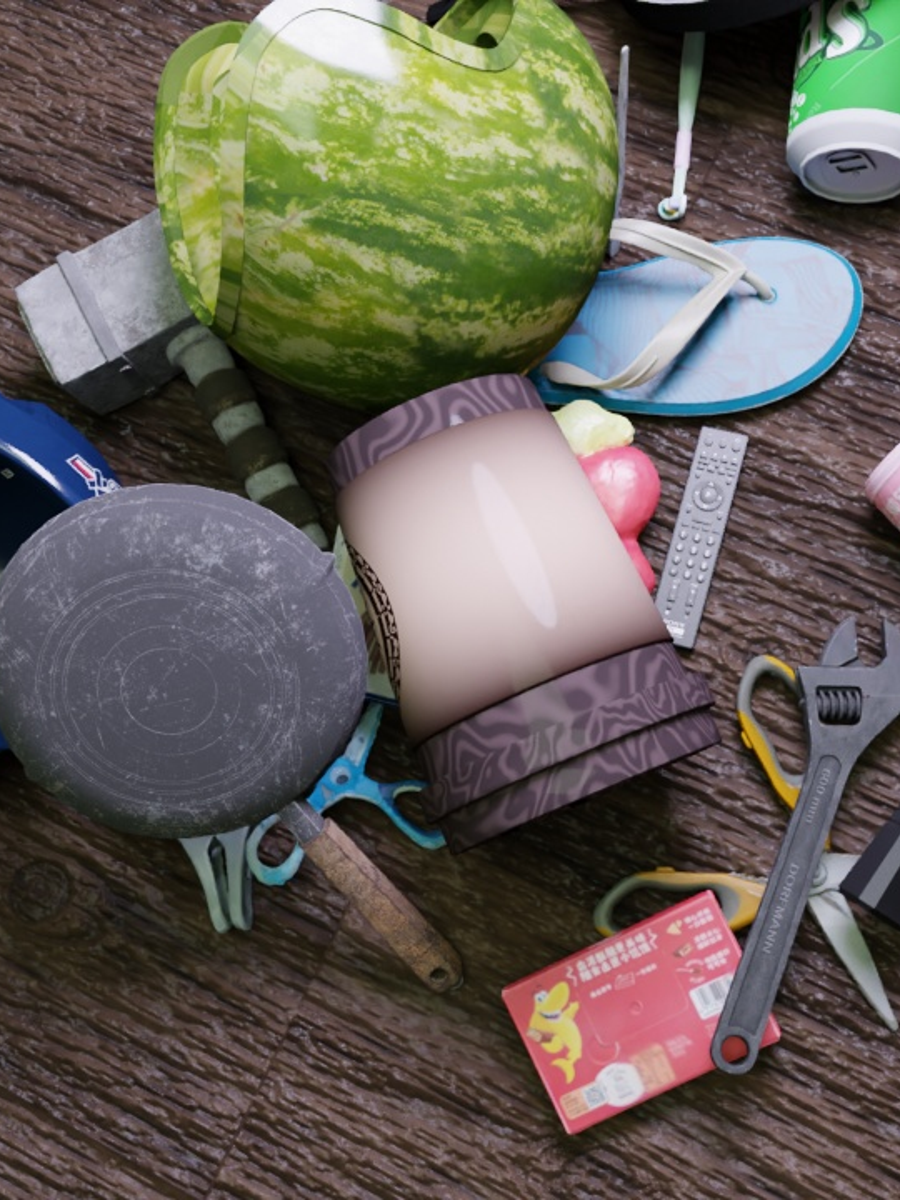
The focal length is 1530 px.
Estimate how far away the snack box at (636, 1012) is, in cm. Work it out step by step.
Opposite edges: (527, 1052), (741, 947)
Real size across the line of sight ≈ 13.4 cm
Apparent size = √((741 - 527)² + (1052 - 947)²) = 238 px
Depth = focal length × real size / apparent size = 1530 × 13.4 / 238 = 86.1 cm
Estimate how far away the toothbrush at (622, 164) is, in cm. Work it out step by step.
Opposite edges: (626, 44), (614, 256)
Real size across the line of sight ≈ 12.6 cm
Apparent size = √((626 - 614)² + (256 - 44)²) = 212 px
Depth = focal length × real size / apparent size = 1530 × 12.6 / 212 = 90.9 cm
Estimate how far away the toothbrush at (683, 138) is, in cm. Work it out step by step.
Opposite edges: (700, 32), (670, 221)
Real size across the line of sight ≈ 12.5 cm
Apparent size = √((700 - 670)² + (221 - 32)²) = 191 px
Depth = focal length × real size / apparent size = 1530 × 12.5 / 191 = 100.1 cm
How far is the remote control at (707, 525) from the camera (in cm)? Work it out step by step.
Opposite edges: (734, 431), (674, 645)
Real size across the line of sight ≈ 13.6 cm
Apparent size = √((734 - 674)² + (645 - 431)²) = 222 px
Depth = focal length × real size / apparent size = 1530 × 13.6 / 222 = 93.7 cm
